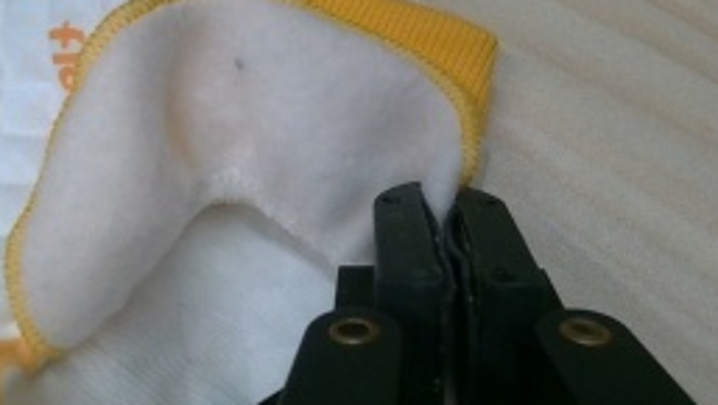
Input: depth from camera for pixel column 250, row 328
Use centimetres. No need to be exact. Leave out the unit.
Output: 10
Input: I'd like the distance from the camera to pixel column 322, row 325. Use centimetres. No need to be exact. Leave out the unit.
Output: 7
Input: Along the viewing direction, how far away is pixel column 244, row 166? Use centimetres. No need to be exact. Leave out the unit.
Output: 9
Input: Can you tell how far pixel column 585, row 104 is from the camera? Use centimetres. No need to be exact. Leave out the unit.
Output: 13
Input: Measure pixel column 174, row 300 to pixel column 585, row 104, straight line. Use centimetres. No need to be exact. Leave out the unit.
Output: 9
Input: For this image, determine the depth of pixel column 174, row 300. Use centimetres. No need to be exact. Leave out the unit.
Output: 12
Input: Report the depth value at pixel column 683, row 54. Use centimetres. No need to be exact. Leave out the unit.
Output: 13
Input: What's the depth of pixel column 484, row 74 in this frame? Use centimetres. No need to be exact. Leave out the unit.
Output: 12
